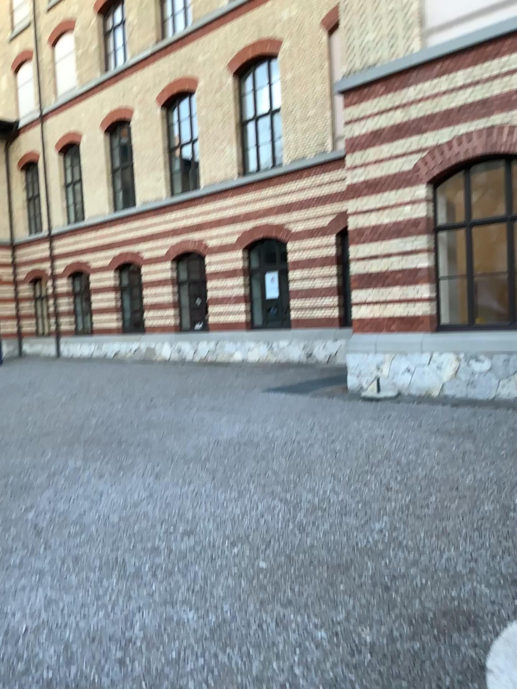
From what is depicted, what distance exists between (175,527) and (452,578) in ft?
6.27

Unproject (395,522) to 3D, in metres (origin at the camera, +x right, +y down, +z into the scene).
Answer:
(0.95, 1.28, 3.94)

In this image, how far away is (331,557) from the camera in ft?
11.5

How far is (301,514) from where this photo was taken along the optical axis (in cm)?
422

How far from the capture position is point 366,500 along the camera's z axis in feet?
14.4

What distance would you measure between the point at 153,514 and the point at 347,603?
74.4 inches

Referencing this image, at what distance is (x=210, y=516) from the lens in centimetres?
426

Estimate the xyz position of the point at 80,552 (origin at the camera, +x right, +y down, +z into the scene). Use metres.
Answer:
(-1.16, 1.41, 3.76)

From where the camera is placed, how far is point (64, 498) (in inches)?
189

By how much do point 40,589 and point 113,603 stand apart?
516 millimetres

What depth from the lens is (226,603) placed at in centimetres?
303

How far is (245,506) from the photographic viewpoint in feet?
14.6

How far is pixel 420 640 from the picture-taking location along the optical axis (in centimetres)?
259

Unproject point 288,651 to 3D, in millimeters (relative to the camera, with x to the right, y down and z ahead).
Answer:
(139, 1419, 2584)

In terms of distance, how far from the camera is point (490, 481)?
4516 mm
